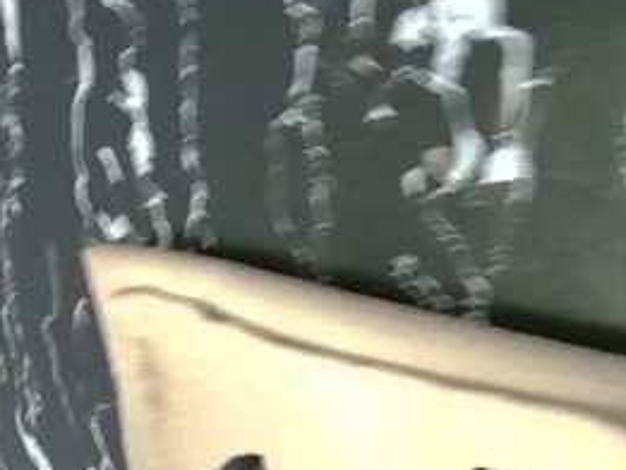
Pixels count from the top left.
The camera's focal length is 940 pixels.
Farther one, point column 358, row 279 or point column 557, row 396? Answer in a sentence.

I'd go with point column 358, row 279.

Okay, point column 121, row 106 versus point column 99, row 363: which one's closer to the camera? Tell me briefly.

point column 121, row 106

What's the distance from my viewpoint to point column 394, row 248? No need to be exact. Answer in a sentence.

The depth is 21 cm.

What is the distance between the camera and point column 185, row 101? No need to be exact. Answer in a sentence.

It's 26 cm away.

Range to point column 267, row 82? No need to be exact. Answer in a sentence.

I'd estimate 23 cm.

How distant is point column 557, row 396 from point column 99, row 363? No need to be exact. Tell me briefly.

Close to 20 cm.

